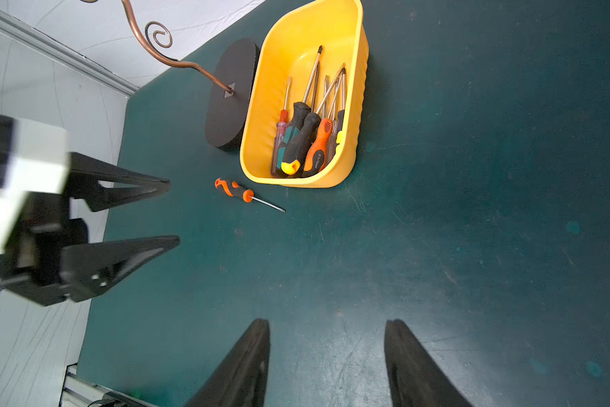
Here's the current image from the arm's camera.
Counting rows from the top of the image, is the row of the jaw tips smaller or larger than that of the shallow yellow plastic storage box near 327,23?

larger

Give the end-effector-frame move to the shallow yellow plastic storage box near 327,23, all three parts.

right by 0.013 metres, up by 0.159 metres, forward by 0.370 metres

